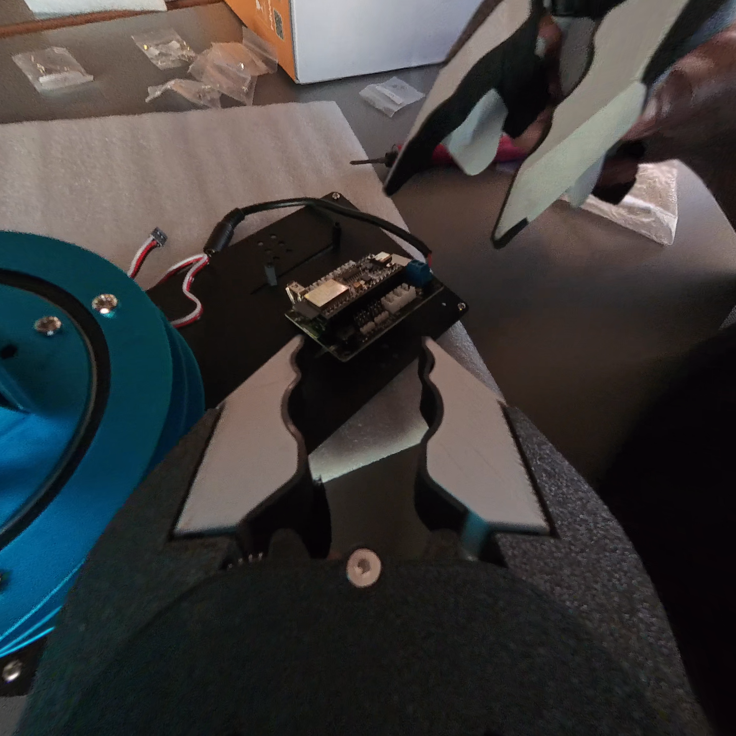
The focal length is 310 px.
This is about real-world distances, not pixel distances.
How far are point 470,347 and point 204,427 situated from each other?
0.161 meters

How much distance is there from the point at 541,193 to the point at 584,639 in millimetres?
138

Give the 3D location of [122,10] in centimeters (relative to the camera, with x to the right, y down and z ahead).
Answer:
(-24.5, -35.7, 30.8)

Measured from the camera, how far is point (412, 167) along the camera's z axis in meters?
0.166

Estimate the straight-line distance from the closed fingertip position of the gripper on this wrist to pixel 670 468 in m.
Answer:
0.193

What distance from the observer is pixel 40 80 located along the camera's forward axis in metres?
0.248

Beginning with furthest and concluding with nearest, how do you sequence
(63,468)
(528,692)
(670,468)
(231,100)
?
(231,100) → (670,468) → (63,468) → (528,692)

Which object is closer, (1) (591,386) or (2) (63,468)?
(2) (63,468)

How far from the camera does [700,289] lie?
0.251 meters

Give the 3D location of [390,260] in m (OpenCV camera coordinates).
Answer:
(0.012, -0.058, 0.167)

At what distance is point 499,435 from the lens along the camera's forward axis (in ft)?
0.270

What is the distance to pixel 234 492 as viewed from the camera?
6.8 centimetres

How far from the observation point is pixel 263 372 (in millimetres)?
107

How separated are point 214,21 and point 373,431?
0.456 metres

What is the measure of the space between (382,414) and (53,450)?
0.421 ft

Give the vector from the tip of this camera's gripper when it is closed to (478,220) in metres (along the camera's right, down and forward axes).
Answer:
(0.090, -0.106, 0.098)

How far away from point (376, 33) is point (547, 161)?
0.977ft

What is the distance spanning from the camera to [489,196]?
10.41 inches

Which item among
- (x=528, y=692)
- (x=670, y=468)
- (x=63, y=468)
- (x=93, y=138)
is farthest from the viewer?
(x=93, y=138)

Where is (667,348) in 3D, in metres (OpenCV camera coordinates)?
(0.215, -0.014, 0.222)

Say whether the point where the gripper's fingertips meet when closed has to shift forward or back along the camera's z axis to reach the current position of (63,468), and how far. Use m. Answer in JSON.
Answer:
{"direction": "back", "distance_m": 0.076}

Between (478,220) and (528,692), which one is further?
(478,220)

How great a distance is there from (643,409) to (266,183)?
304 mm

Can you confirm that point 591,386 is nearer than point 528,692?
No

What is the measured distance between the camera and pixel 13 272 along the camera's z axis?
0.094m

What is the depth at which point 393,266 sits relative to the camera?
0.162 m

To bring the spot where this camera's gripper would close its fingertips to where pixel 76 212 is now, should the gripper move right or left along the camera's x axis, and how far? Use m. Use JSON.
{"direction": "left", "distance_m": 0.189}
